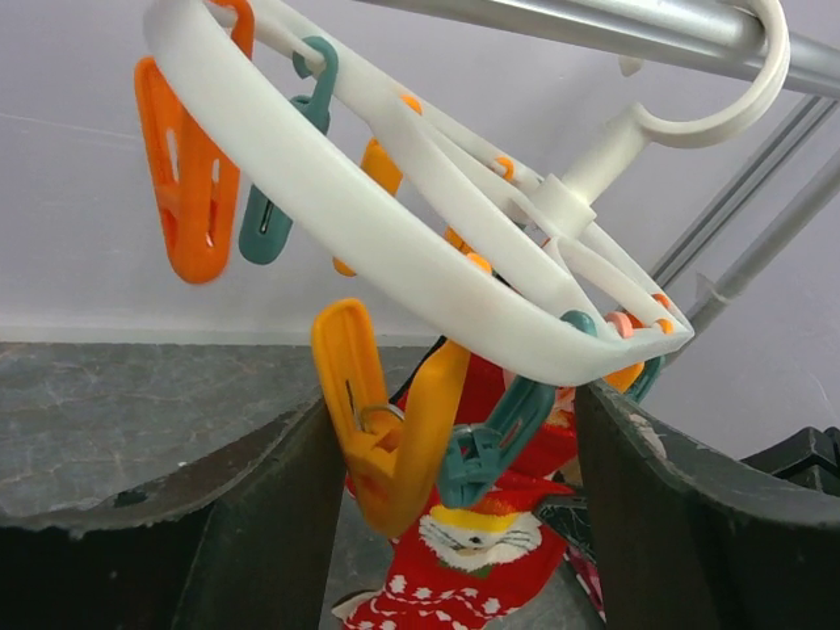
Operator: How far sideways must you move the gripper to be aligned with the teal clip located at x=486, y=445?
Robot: right: 0.6 cm
